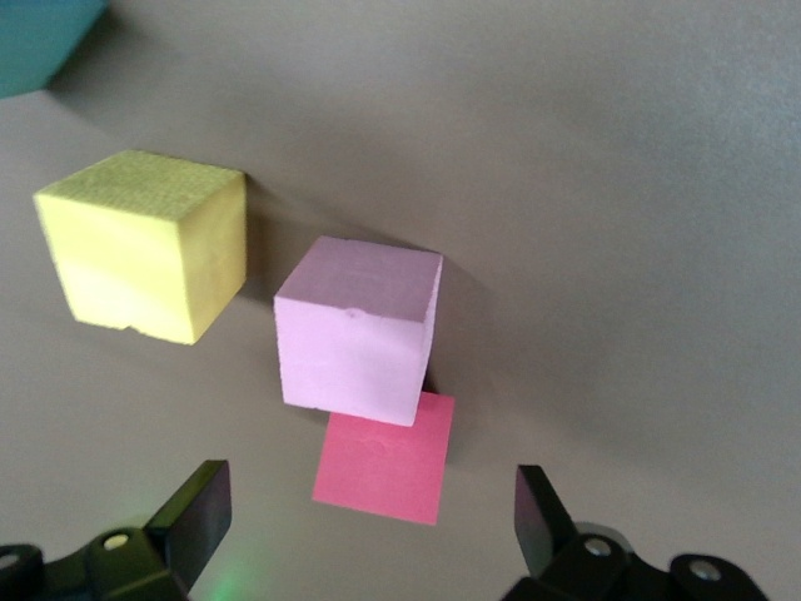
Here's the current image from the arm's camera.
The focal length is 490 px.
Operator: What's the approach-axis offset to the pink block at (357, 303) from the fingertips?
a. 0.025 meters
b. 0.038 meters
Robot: b. 0.038 meters
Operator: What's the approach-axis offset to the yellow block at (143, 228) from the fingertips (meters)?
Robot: 0.031 meters
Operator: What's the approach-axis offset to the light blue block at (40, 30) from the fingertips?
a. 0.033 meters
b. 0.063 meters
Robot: a. 0.033 meters
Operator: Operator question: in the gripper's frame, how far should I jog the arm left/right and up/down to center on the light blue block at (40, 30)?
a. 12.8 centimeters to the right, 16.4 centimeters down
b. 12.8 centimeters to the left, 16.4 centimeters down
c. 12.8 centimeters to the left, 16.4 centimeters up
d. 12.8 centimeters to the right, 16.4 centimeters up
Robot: c. 12.8 centimeters to the left, 16.4 centimeters up
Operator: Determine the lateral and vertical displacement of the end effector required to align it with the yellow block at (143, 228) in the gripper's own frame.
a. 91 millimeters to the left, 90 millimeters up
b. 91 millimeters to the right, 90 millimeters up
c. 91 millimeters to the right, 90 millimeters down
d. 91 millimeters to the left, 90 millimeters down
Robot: a. 91 millimeters to the left, 90 millimeters up
